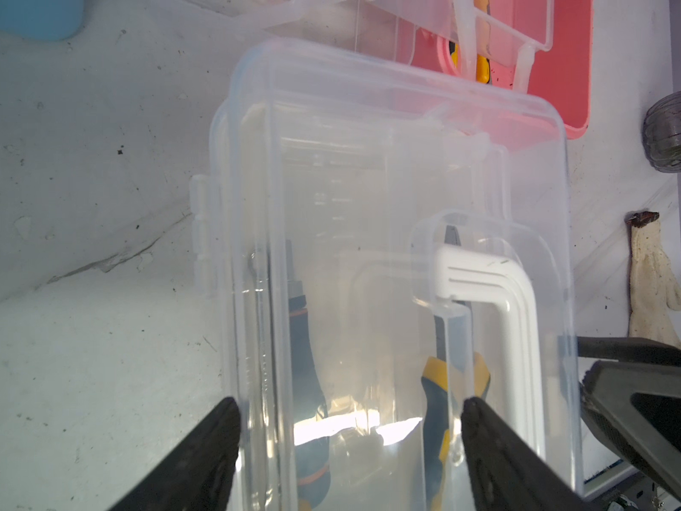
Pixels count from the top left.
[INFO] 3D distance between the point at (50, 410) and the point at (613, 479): 55 centimeters
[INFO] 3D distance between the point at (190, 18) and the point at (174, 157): 9 centimeters
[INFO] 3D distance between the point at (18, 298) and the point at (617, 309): 56 centimeters
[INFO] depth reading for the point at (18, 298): 16 centimeters
